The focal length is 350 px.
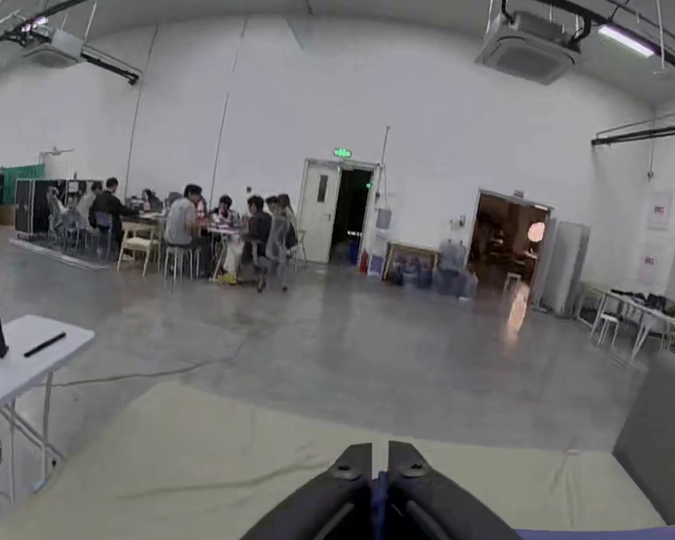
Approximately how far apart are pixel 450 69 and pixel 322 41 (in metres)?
2.657

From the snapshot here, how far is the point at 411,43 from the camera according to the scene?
604.8cm

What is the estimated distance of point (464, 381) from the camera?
280.9 cm

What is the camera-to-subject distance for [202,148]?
6948mm

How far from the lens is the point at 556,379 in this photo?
9.788 ft

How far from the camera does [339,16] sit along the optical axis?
6114mm

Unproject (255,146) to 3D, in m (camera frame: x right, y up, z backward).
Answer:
(-1.713, 2.548, -6.819)

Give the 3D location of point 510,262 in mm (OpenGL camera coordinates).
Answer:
(3948, 217, -7290)

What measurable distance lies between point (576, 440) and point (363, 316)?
2805mm

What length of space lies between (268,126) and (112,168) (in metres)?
4.145

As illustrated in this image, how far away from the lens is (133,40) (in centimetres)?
670.0

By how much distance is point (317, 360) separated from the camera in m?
2.869

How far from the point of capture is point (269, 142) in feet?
22.225

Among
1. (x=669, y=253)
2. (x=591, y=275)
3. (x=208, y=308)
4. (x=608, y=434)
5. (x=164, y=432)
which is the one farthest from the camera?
(x=591, y=275)

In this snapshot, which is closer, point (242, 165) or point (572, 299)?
point (572, 299)

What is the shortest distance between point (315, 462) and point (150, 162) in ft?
26.548

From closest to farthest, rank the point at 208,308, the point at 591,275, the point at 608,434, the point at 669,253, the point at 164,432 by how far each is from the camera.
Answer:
the point at 164,432
the point at 608,434
the point at 208,308
the point at 669,253
the point at 591,275

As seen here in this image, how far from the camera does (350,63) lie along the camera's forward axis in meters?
6.288

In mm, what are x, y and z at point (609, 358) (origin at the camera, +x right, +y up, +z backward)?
(3763, -1187, -3718)

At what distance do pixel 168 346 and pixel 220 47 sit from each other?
689.6cm

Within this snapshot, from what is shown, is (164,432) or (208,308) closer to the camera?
(164,432)

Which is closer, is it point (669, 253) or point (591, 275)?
point (669, 253)

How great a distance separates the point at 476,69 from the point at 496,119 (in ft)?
3.741
